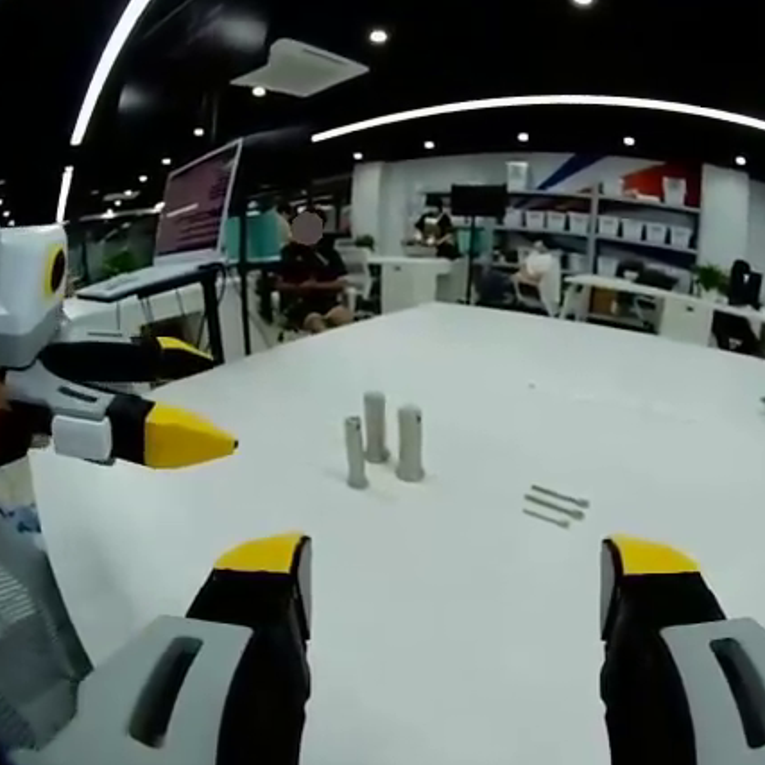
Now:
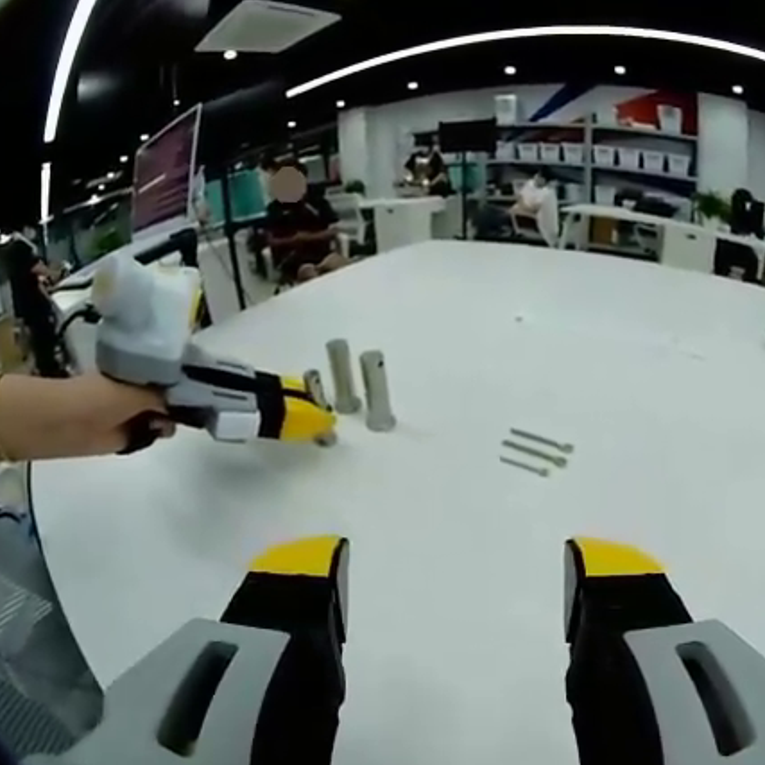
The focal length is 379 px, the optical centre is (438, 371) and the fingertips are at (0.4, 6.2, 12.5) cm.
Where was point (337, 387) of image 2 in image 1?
[369, 437]
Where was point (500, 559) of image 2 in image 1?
[527, 598]
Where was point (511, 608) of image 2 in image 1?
[539, 641]
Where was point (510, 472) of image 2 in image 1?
[532, 523]
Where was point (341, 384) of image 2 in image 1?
[373, 434]
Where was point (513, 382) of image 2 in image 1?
[529, 443]
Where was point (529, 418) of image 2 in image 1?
[546, 476]
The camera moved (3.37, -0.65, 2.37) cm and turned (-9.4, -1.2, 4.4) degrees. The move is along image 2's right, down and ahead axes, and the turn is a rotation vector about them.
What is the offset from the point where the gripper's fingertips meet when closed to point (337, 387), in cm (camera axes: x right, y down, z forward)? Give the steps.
Same point in image 1: (369, 437)
Lens distortion: small
With the camera's turn undone = (369, 437) rotated by (9.4, 1.2, -4.4) degrees = (381, 379)
Shift in x = 381 - 337 = 44 px
Pixels from centre = 381 - 438 = -57 px
Depth = (focal length * move right - pixels from centre * move ahead) / shift = (379 * 3.37 - (-57) * 2.37) / 44 = (1277.23 - (-135.09)) / 44 = 1412.32 / 44 = 32.1 cm
Right of the camera ~ -8.7 cm
Down from the camera ~ 1.4 cm
Offset = (right, down, depth) - fingertips = (-8.7, 1.4, 32.1) - (0.4, 6.2, 12.5) = (-9.1, -4.8, 19.6) cm
Would closing now pinch that exact spot? no
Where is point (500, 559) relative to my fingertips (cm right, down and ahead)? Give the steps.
Same point in image 1: (527, 598)
Lens distortion: too large to triangulate
Depth ~ 19.7 cm
Right of the camera ~ 3.6 cm
Down from the camera ~ 10.8 cm
Offset = (right, down, depth) - fingertips = (3.6, 10.8, 19.7) - (0.4, 6.2, 12.5) = (3.2, 4.6, 7.2) cm
Would closing now pinch that exact spot? no
